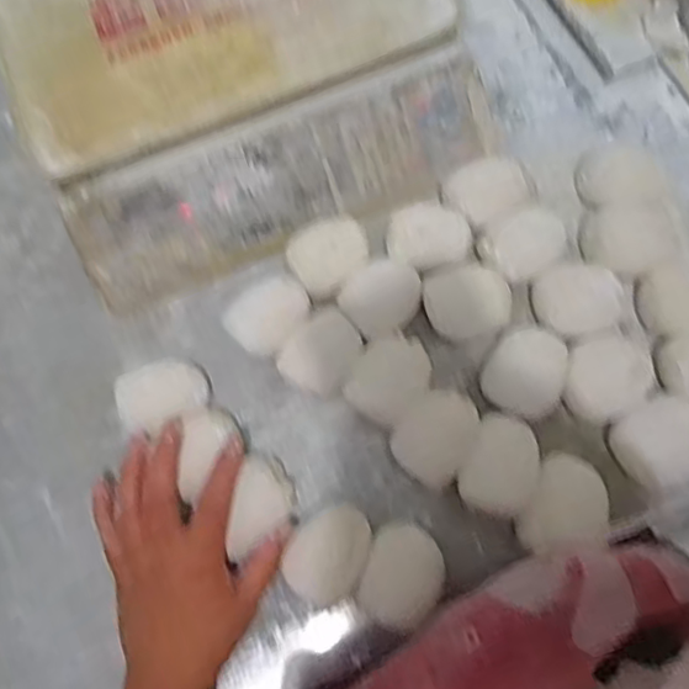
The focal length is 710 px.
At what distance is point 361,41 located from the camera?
1.649ft

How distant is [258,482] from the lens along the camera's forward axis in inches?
19.28

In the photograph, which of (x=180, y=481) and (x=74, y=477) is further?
(x=74, y=477)

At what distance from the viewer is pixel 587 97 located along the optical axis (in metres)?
0.598

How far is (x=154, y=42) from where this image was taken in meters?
0.503

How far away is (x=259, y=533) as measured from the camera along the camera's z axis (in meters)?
0.485

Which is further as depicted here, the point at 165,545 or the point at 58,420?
the point at 58,420

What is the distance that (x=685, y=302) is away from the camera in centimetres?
53.5

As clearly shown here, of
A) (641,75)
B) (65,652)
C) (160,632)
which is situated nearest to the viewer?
(160,632)

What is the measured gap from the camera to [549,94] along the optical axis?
59.8 centimetres

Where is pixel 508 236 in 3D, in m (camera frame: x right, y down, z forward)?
(0.120, -0.082, 0.524)

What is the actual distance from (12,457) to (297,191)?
0.290 metres

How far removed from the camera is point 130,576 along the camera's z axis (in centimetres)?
48.8

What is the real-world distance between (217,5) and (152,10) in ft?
0.164

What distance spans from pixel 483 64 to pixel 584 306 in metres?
0.237

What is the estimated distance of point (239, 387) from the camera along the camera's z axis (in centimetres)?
53.8

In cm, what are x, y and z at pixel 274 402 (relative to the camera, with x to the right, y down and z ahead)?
(-5.2, 4.0, 53.4)

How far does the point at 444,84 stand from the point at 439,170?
0.067 metres

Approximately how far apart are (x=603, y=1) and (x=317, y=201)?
319 mm

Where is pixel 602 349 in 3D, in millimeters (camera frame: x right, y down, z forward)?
(181, 1, 513)

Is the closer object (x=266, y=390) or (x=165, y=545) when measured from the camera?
(x=165, y=545)

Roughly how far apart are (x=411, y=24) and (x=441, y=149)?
0.098 metres

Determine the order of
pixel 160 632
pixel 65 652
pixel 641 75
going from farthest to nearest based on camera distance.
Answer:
pixel 641 75
pixel 65 652
pixel 160 632
